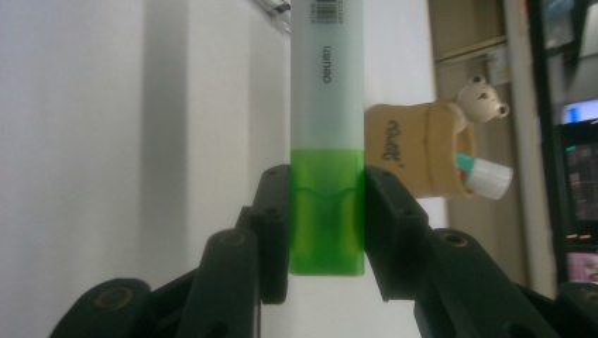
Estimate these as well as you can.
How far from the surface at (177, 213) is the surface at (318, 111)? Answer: 8.3 cm
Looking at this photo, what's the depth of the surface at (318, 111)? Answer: 8.5 cm
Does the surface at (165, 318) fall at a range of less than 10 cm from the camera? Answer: yes
